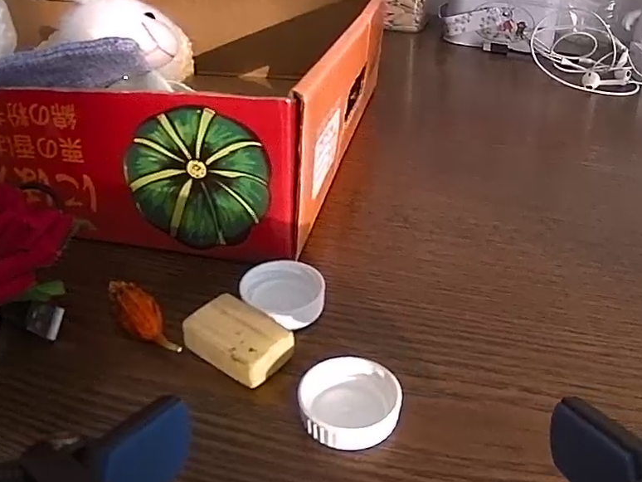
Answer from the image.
Panning which way, left or right, would bring the plush toy through the centre of the view before it exits?
left

On a centred gripper, which side is a bumper pad against the plush toy least needed, left or right?
right

